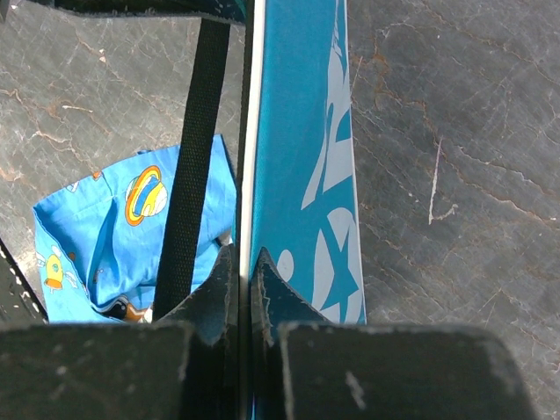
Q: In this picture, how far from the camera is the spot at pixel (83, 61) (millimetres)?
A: 344 mm
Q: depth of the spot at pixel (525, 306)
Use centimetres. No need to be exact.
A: 31 cm
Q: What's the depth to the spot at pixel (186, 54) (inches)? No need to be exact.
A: 13 in
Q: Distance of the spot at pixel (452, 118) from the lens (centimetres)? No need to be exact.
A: 30 cm
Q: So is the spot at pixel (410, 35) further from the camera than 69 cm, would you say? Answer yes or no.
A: no
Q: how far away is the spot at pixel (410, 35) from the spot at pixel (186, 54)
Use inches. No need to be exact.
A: 7 in
